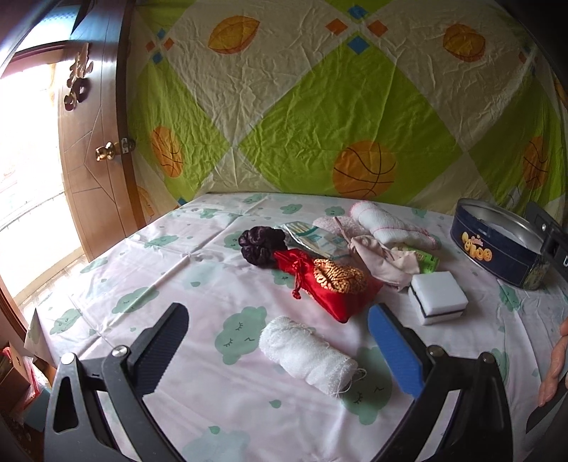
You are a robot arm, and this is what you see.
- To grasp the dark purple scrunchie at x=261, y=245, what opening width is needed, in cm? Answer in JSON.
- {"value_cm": 6.1}
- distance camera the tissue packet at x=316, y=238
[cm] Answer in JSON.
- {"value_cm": 26.9}
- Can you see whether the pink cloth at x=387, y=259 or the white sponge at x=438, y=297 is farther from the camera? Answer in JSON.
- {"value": "pink cloth"}
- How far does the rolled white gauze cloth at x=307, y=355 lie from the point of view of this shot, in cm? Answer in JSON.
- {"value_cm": 13.7}
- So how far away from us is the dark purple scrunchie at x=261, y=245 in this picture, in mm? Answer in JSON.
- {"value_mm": 278}
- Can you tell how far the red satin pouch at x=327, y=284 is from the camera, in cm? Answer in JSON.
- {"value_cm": 19.6}
